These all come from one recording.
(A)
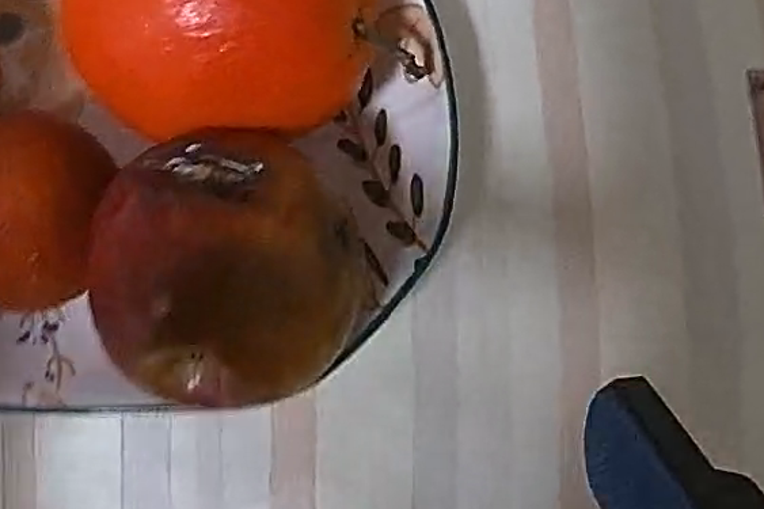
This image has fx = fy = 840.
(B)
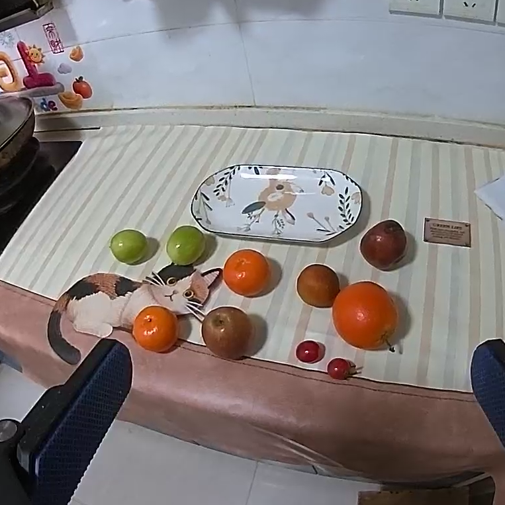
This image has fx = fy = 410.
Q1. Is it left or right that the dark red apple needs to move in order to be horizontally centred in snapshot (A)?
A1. Right.

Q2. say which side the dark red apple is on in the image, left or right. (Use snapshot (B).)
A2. Right.

